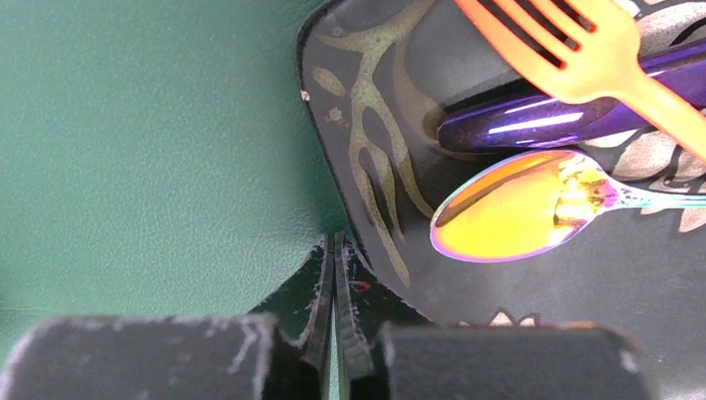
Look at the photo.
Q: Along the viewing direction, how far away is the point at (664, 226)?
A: around 14.9 centimetres
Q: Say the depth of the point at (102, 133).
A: around 14.2 centimetres
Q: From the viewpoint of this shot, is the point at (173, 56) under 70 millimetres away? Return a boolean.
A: false
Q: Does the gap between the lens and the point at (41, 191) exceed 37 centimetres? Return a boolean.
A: false
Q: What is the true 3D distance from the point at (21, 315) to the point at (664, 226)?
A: around 25.6 centimetres
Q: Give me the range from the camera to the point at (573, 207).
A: around 13.3 centimetres
